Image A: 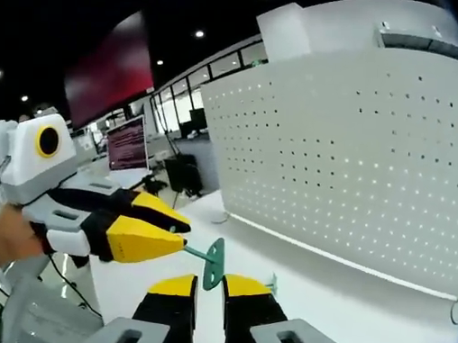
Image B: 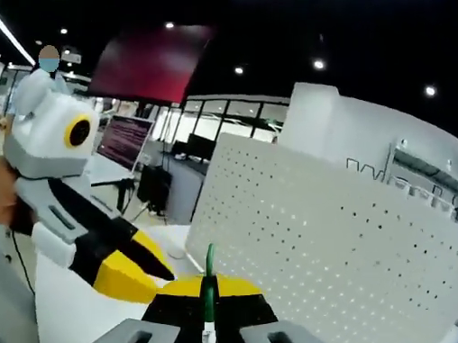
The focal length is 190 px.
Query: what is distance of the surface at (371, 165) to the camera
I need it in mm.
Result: roughly 2065 mm
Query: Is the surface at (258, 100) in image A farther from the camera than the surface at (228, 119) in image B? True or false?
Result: false
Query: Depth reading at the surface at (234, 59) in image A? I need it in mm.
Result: roughly 3693 mm
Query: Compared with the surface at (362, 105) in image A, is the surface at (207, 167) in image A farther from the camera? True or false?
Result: true
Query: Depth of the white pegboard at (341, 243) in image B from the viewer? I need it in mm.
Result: roughly 259 mm
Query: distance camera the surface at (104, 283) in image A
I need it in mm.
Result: roughly 315 mm
